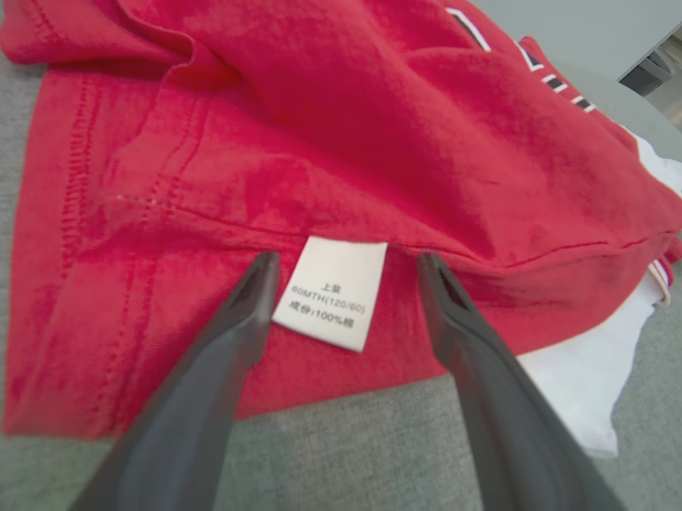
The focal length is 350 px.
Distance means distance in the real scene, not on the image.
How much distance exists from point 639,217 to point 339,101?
0.400 feet

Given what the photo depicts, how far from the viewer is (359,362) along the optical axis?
100mm

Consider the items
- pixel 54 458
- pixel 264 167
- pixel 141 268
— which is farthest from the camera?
pixel 264 167

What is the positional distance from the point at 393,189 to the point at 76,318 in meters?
0.10

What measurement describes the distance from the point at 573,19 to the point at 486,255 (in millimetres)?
853

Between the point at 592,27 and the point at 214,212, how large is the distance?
96.2 centimetres

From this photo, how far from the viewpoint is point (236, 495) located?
0.257ft

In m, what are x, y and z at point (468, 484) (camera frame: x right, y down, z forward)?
(0.037, 0.066, 0.100)

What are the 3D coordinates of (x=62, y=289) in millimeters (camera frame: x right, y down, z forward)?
(-66, 8, 80)

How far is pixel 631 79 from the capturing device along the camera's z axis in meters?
0.92

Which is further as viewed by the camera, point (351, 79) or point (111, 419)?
point (351, 79)

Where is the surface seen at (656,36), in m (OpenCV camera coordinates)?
(0.764, -0.530, 0.784)

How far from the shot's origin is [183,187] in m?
0.10

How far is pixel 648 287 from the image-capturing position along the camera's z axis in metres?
0.17

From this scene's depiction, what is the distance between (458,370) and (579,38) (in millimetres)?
957

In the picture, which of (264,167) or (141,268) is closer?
(141,268)

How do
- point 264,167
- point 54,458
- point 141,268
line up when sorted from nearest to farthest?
point 54,458 < point 141,268 < point 264,167

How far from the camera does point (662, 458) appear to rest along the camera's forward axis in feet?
0.44

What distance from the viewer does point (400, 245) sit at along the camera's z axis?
0.11 metres

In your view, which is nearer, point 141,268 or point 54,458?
point 54,458

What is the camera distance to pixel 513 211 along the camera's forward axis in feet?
0.38

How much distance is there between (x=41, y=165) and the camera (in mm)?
92

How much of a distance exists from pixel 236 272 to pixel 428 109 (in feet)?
0.25
